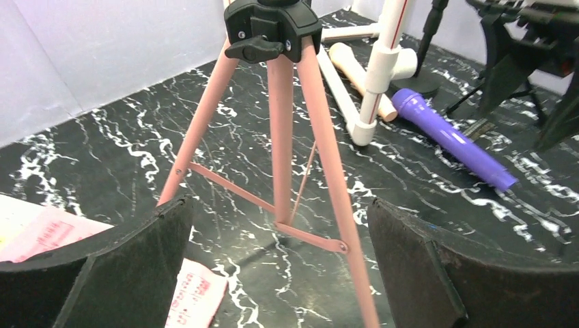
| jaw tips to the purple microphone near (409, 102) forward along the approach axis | 330 mm. |
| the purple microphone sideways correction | Right by 220 mm. |
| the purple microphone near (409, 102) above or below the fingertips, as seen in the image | Above. |
